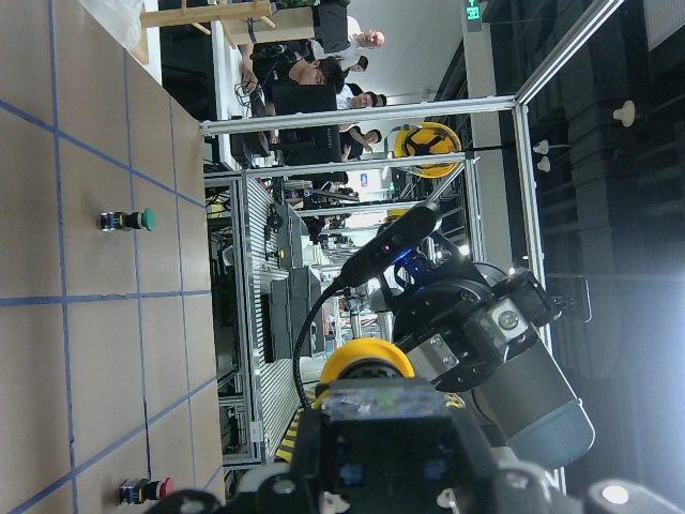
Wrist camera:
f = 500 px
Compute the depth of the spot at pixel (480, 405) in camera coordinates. 44.1 cm
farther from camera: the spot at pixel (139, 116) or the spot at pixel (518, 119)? the spot at pixel (518, 119)
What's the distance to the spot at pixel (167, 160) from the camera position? 115.2 cm
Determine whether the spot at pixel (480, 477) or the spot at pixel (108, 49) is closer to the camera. the spot at pixel (480, 477)
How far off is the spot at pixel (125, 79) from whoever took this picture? 95.7 cm
